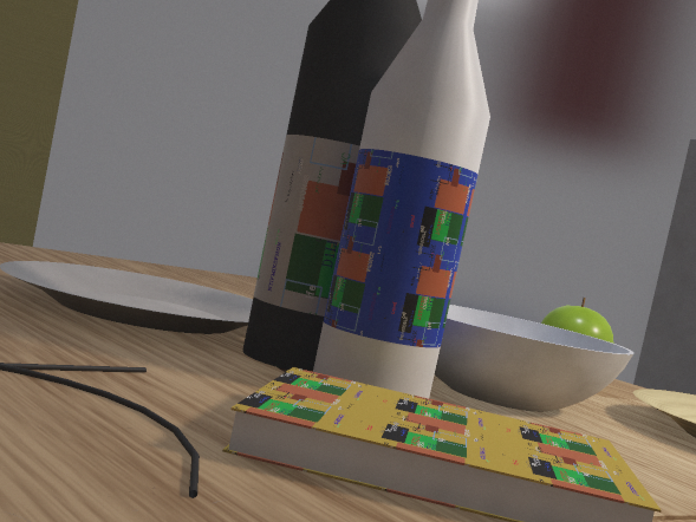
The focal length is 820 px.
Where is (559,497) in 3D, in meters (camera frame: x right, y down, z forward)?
(0.084, 0.094, 0.319)

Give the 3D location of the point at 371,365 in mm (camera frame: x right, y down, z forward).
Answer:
(14, 62, 482)

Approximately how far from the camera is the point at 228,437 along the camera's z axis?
14.47 inches

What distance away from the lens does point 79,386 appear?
1.301ft

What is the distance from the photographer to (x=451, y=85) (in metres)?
0.480

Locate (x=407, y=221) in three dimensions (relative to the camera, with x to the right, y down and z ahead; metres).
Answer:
(0.035, -0.023, 0.478)

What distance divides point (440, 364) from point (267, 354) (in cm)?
12.0

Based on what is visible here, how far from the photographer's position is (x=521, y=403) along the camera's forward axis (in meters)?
0.559

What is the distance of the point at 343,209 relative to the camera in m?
0.541

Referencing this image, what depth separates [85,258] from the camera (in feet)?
3.334

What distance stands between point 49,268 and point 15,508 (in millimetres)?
488

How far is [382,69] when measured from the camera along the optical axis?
538 millimetres

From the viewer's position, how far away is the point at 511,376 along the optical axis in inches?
21.18

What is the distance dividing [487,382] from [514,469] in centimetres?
22.2

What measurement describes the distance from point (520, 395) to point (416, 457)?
0.240 metres

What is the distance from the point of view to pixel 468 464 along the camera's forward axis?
0.323 m
